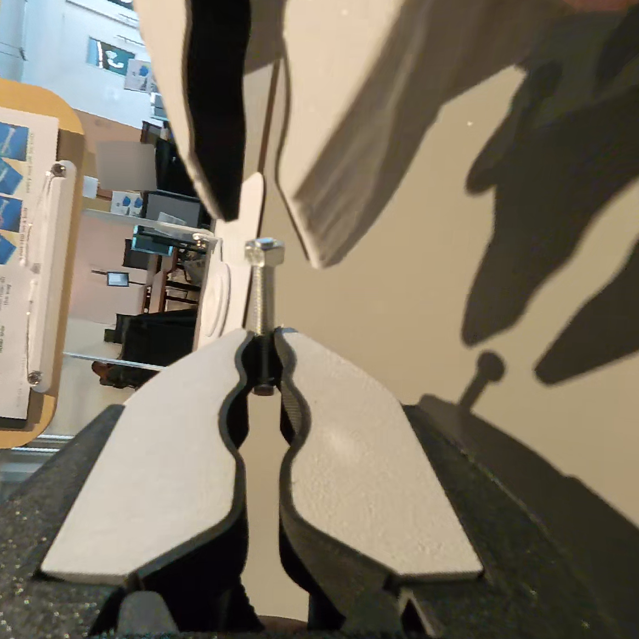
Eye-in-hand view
Question: How far back from the point at (515, 269) is the point at (403, 368) along the optical axis? Answer in centimeters. A rough figure will do. Answer in a sentence.
Answer: The camera's distance to the point at (403, 368) is greater than its distance to the point at (515, 269) by 3 cm.

Question: The point at (603, 362) — depth? Answer in centimeters. A rough figure will do. Tell me briefly.
Answer: The camera depth at the point at (603, 362) is 12 cm.

Question: Less than 6 cm from the camera: is that where the point at (433, 442) is?
Answer: No

Question: Report the depth value at the point at (635, 47). Answer in centimeters. A rough figure will do. Answer in a sentence.
Answer: The point at (635, 47) has a depth from the camera of 13 cm.

Question: Is the point at (295, 470) at less than 20 cm from the camera?
Answer: Yes

